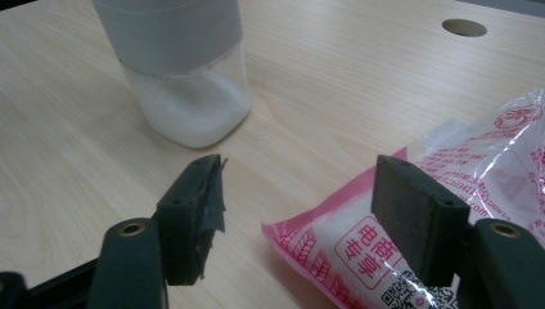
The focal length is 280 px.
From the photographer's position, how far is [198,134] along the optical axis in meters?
0.204

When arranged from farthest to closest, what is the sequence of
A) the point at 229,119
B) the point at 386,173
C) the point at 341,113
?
the point at 341,113, the point at 229,119, the point at 386,173

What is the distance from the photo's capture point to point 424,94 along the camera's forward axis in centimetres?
25.3

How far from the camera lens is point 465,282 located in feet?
0.214

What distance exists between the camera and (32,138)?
0.230 meters

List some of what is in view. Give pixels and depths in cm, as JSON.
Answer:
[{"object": "bag", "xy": [360, 251], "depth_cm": 12.1}]

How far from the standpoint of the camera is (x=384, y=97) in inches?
9.92

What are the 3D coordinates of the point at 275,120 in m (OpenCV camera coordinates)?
(0.003, -0.028, 0.235)

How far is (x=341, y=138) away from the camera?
0.219 metres

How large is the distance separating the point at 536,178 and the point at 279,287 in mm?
131

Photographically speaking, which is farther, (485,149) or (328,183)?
(328,183)

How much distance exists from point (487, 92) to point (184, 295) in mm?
297

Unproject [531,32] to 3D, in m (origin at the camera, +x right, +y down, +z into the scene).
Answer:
(0.303, -0.142, 0.325)

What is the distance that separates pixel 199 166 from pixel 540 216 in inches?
5.65

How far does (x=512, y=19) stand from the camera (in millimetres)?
348

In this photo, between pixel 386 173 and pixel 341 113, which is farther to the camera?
pixel 341 113

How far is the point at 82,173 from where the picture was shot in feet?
0.668

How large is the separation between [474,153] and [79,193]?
241 millimetres
